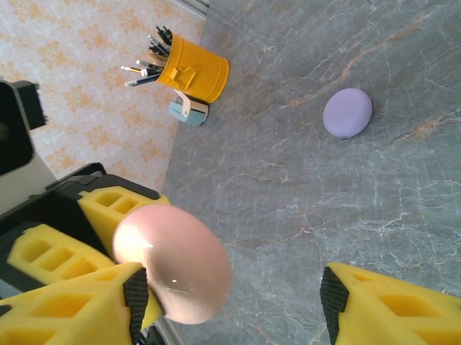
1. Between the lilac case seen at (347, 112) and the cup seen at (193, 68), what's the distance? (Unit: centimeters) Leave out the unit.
30.6
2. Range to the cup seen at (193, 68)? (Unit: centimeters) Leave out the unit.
48.6
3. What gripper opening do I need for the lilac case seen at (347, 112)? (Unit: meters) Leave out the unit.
0.048
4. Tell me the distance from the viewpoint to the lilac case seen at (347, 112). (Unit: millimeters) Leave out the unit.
269
